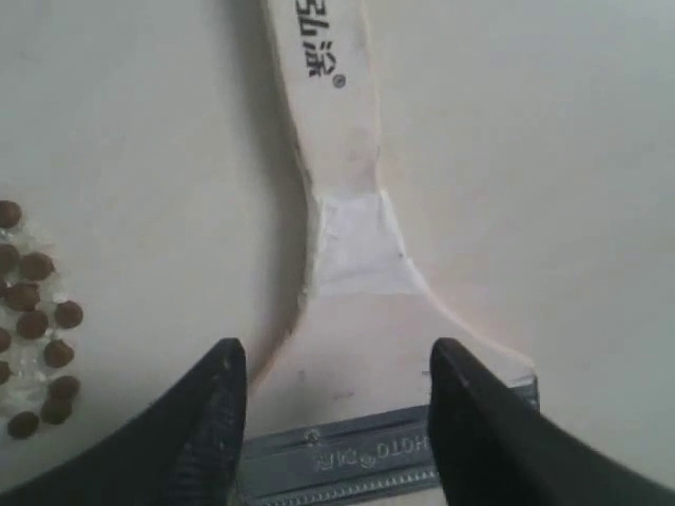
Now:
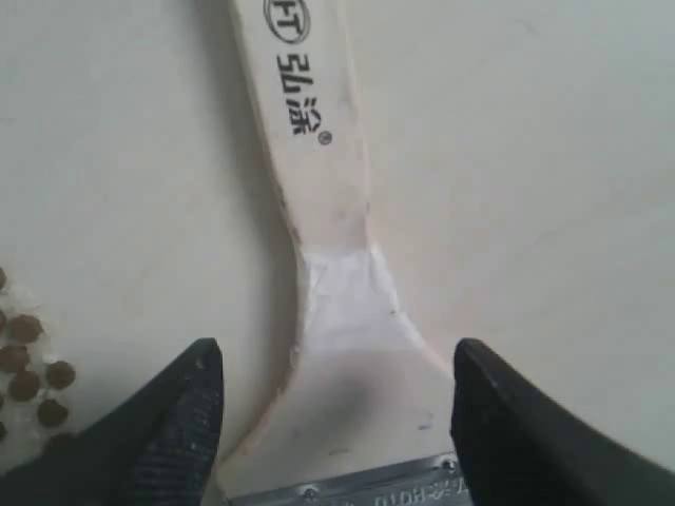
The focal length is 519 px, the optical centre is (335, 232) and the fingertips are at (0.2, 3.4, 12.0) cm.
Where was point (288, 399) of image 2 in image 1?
[295, 340]
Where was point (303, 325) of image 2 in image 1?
[312, 266]
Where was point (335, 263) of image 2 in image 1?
[345, 204]
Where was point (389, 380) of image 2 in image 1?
[394, 323]
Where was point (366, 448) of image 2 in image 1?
[370, 392]
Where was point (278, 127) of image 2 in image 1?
[295, 68]
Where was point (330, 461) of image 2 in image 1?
[335, 405]
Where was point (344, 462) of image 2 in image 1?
[348, 406]
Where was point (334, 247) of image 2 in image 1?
[345, 189]
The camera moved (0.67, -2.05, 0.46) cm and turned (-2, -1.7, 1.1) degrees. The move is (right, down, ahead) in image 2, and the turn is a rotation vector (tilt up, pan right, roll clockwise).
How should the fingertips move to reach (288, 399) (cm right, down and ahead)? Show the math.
In image 1: (295, 340)
Lens distortion: small
Corrected for the turn = (295, 340) rotated by (2, 1.7, -1.1) degrees = (313, 322)
Shift in y = 322 - 399 = -77 px
Pixels from centre = 322 - 232 = 90 px
Depth = (focal length * move down - pixels from centre * move ahead) / shift = (519 * (-2.05) - 90 * 0.46) / (-77) = (-1063.95 - 41.4) / (-77) = -1105.35 / (-77) = 14.4 cm
Right of the camera = (x - centre x) * depth / focal length = (288 - 335) * 14.4 / 519 = -1.3 cm
Down from the camera = (y - centre y) * depth / focal length = (399 - 232) * 14.4 / 519 = 4.6 cm
Offset = (right, down, depth) - fingertips = (-1.3, 4.6, 14.4) - (0.2, 3.4, 12.0) = (-1.5, 1.2, 2.4) cm
Would closing now pinch that exact spot? no
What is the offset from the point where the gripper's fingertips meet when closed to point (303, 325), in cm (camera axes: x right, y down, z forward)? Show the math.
In image 1: (312, 266)
Lens distortion: small
Corrected for the turn = (312, 266) rotated by (2, 1.7, -1.1) degrees = (328, 248)
Shift in y = 248 - 325 = -77 px
Pixels from centre = 248 - 232 = 16 px
Depth = (focal length * move down - pixels from centre * move ahead) / shift = (519 * (-2.05) - 16 * 0.46) / (-77) = (-1063.95 - 7.36) / (-77) = -1071.31 / (-77) = 13.9 cm
Right of the camera = (x - centre x) * depth / focal length = (303 - 335) * 13.9 / 519 = -0.9 cm
Down from the camera = (y - centre y) * depth / focal length = (325 - 232) * 13.9 / 519 = 2.5 cm
Offset = (right, down, depth) - fingertips = (-0.9, 2.5, 13.9) - (0.2, 3.4, 12.0) = (-1.1, -0.9, 1.9) cm
Would closing now pinch that exact spot? no
